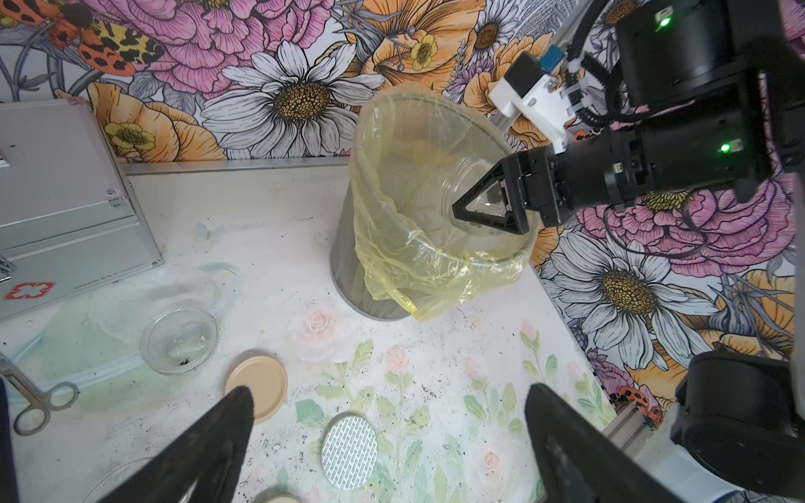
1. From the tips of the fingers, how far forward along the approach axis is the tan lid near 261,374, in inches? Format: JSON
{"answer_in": 8.5}
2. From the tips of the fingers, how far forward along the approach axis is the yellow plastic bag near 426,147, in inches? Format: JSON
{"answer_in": 16.8}
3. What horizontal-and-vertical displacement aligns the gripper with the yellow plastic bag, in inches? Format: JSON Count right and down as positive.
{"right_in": 2.1, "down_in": -0.4}
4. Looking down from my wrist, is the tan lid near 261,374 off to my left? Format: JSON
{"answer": true}
